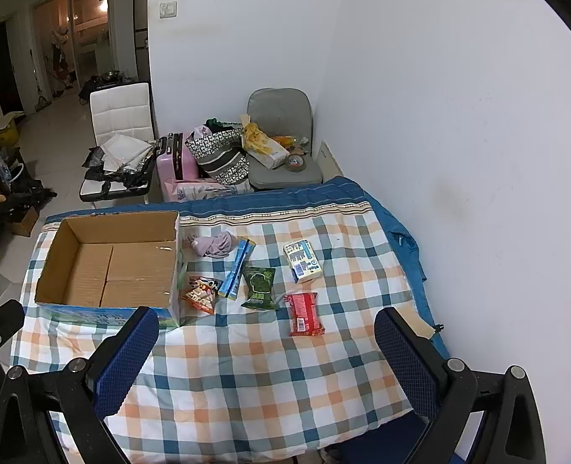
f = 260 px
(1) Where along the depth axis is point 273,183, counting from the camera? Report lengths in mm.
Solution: Roughly 1303 mm.
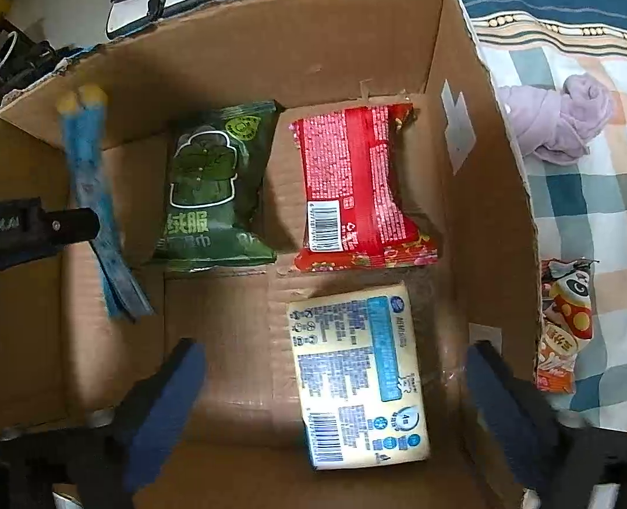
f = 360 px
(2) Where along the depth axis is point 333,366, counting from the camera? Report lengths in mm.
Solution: Roughly 165 mm.
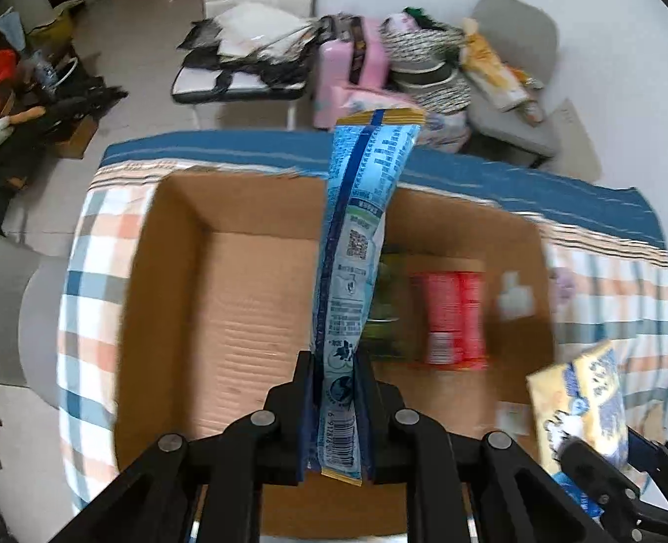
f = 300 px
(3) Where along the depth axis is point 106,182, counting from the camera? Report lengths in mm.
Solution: Roughly 296 mm.
